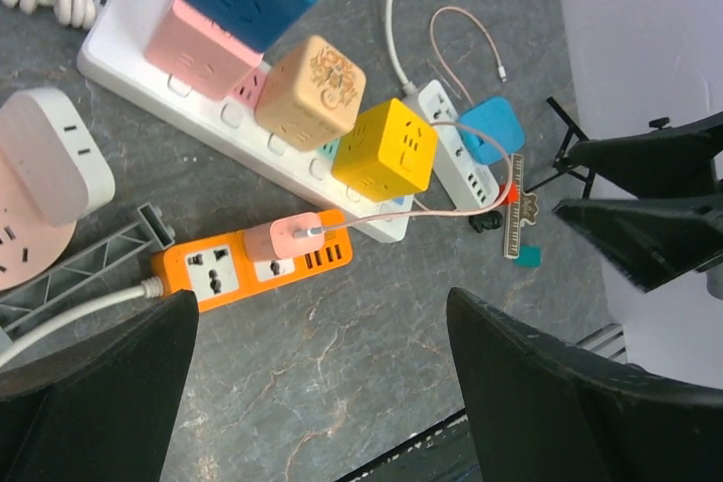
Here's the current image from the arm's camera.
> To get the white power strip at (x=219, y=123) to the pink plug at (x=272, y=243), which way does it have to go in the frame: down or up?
down
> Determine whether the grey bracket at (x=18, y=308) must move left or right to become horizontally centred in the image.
right
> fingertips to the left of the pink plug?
no
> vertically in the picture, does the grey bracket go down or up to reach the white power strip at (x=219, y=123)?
up
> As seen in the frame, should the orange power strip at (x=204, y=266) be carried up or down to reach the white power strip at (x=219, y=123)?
up
